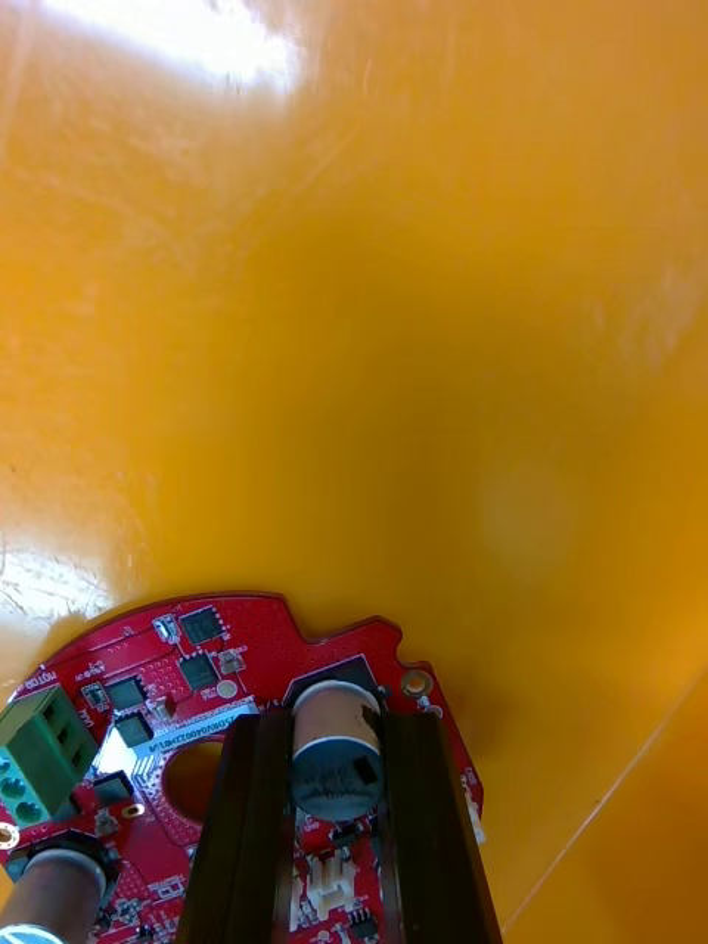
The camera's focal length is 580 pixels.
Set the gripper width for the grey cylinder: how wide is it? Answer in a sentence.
That'd be about 1.4 centimetres.

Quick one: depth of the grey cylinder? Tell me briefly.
Around 9.0 centimetres.

